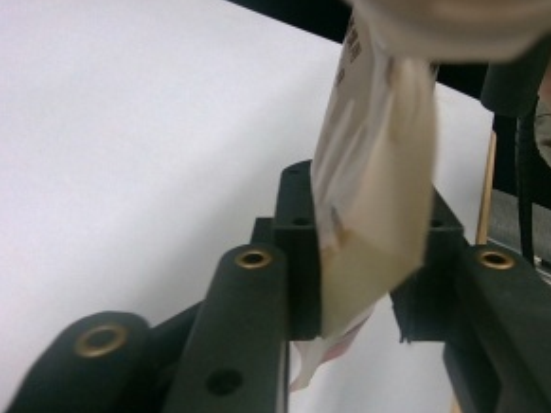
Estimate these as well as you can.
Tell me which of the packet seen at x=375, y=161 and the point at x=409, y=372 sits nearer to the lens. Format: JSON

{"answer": "packet seen at x=375, y=161"}

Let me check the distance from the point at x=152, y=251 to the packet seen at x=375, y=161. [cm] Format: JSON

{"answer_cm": 17.5}

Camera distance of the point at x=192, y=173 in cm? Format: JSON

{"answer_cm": 27.9}

